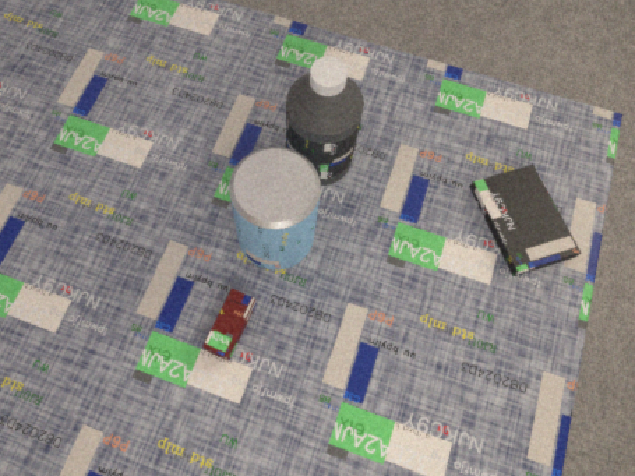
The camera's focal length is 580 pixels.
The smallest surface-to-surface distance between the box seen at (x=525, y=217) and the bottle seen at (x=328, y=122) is 4.7 inches.
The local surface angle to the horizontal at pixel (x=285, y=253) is 90 deg.
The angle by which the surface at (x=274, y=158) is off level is 0 deg.
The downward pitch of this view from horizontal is 68 deg.
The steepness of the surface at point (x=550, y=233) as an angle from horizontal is 0 deg.
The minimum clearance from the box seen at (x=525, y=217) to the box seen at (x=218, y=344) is 9.4 inches.
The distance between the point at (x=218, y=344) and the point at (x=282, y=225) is 5.1 inches.
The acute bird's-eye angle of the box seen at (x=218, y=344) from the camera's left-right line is 67 deg.
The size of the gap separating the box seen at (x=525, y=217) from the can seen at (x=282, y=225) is 6.5 inches.
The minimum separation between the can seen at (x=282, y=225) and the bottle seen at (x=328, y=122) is 1.1 inches.
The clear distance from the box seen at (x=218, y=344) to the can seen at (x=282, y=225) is 1.3 inches.
